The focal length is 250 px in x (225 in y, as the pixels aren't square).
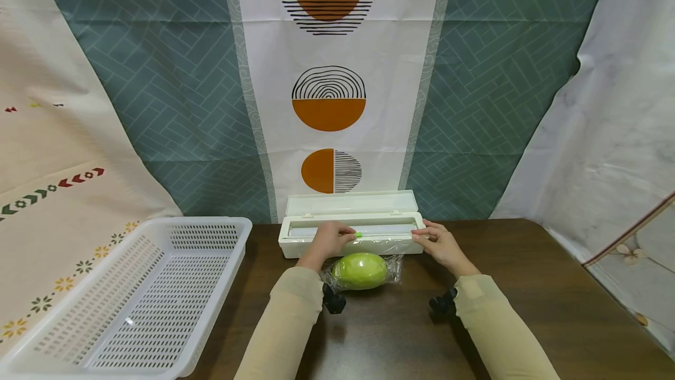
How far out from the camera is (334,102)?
51.6 cm

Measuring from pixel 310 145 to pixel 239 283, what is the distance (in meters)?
0.38

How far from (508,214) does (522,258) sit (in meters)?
0.15

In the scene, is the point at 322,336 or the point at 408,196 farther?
the point at 408,196

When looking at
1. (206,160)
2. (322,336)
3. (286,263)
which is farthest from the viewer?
(286,263)

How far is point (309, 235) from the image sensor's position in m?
0.59

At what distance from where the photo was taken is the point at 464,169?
0.61 meters

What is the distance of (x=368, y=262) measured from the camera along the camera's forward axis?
19.63 inches

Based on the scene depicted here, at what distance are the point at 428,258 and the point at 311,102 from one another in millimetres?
473

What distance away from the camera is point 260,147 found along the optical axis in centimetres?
56.1

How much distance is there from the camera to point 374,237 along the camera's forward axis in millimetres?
553

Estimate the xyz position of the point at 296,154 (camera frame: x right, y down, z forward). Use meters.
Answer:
(-0.107, -0.098, 0.603)

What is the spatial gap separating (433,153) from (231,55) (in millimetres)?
473

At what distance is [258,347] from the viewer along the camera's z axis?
31.7cm

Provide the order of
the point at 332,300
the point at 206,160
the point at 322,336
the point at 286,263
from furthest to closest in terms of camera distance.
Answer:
the point at 286,263 > the point at 206,160 > the point at 322,336 > the point at 332,300

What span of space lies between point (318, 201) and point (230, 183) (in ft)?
0.74

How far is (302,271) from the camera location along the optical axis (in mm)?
406

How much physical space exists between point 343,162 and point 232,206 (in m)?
0.34

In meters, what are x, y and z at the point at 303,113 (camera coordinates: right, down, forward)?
(-0.079, -0.183, 0.530)

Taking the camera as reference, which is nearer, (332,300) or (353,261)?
(332,300)

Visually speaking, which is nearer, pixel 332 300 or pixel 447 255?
pixel 332 300

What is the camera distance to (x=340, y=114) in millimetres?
532

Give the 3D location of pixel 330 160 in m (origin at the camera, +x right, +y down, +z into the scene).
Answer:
(-0.026, -0.081, 0.609)
